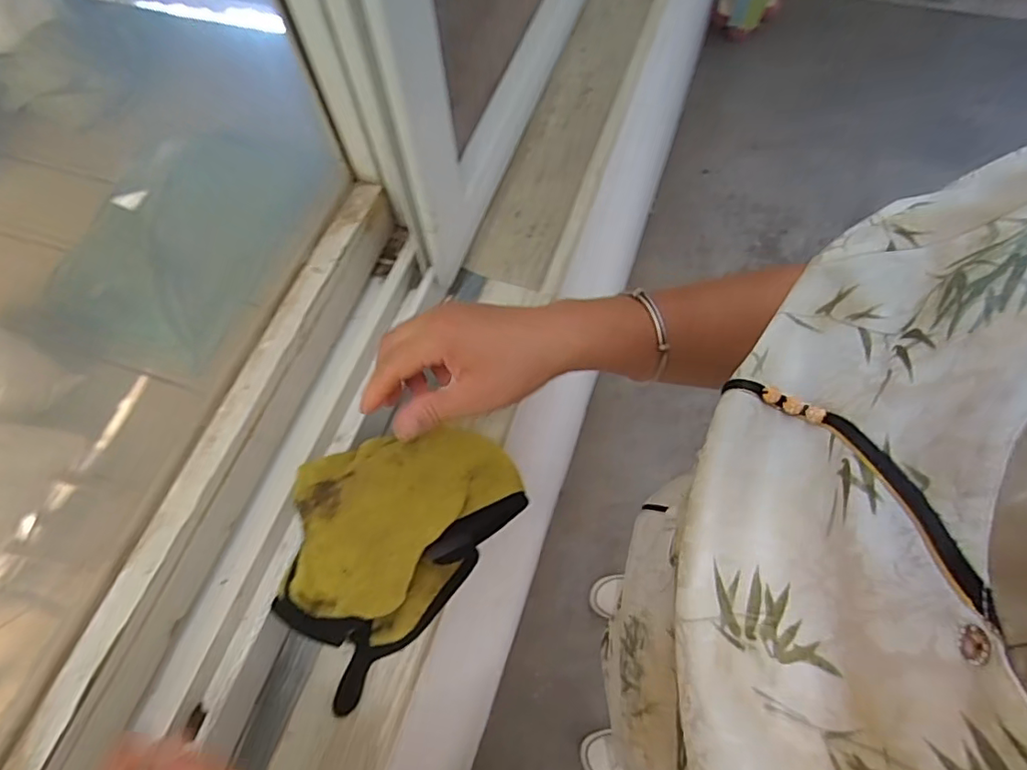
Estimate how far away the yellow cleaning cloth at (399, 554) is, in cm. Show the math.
Opposite edges: (471, 429), (293, 630)
Real size ≈ 18.8 cm
Size in pixels = √((471 - 293)² + (630 - 429)²) = 268 px
Focal length ≈ 570 px
Distance from the camera = focal length × real size / size in pixels = 570 × 18.8 / 268 = 40.0 cm
